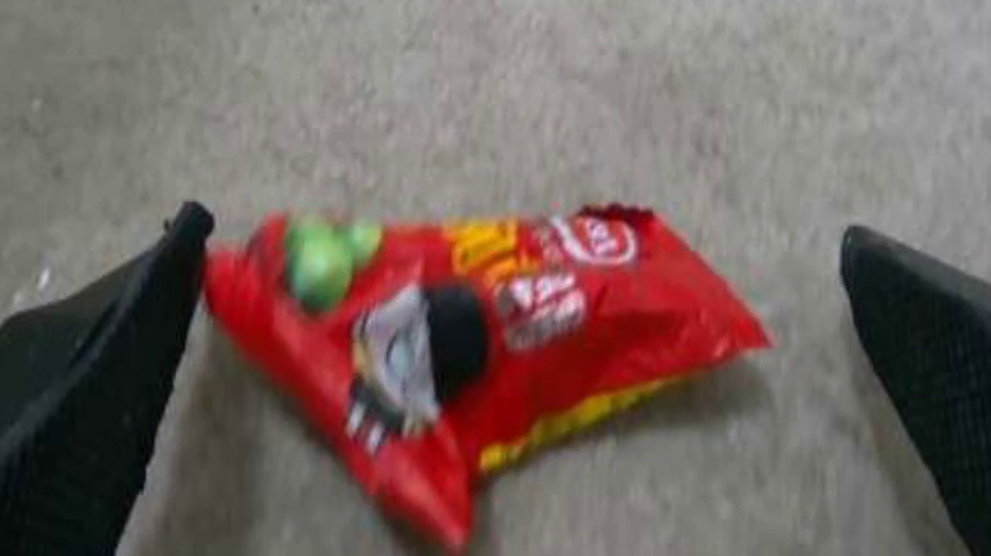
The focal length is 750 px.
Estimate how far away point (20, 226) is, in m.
0.14
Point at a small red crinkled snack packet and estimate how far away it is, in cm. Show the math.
Pixel: (499, 338)
Endpoints: (308, 419), (626, 205)
Apparent size = √((626 − 308)² + (419 − 205)²) = 383 px
True size ≈ 5.6 cm
Depth = focal length × true size ÷ apparent size = 750 × 5.6 ÷ 383 = 11.0 cm
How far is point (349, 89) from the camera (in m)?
0.15
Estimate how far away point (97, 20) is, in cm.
16.5
